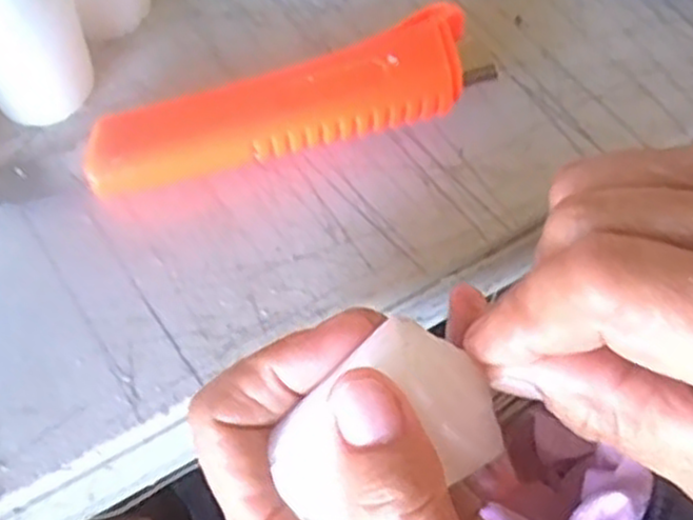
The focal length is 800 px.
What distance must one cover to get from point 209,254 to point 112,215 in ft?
0.113

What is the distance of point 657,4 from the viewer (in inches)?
11.91

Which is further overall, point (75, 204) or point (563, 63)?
point (563, 63)

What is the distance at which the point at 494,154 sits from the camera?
272mm

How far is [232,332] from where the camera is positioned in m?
0.244

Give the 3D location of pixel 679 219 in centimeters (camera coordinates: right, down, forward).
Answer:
(6.2, -0.8, 14.9)

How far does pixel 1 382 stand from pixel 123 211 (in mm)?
64

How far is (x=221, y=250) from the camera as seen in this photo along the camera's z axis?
255 mm

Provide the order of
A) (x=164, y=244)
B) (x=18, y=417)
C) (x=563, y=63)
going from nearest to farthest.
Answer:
(x=18, y=417), (x=164, y=244), (x=563, y=63)

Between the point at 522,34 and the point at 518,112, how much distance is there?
0.035 meters

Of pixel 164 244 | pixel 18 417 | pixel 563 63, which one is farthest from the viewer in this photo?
pixel 563 63

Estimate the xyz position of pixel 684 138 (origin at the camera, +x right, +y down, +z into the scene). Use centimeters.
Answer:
(12.0, -4.3, 28.4)

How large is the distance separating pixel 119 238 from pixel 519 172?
0.134 meters

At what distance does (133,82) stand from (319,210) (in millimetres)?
82

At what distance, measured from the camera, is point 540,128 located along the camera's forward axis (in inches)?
10.87

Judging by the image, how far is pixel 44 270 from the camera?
9.80 inches

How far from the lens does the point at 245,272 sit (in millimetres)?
252

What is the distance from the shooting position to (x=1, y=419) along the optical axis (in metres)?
0.230

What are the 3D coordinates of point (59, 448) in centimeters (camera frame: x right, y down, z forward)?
(-8.2, 5.4, 22.8)

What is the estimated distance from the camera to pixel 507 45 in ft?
0.953

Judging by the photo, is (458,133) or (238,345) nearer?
(238,345)

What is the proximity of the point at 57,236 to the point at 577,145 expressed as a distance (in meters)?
0.176

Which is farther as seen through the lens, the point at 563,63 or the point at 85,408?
the point at 563,63
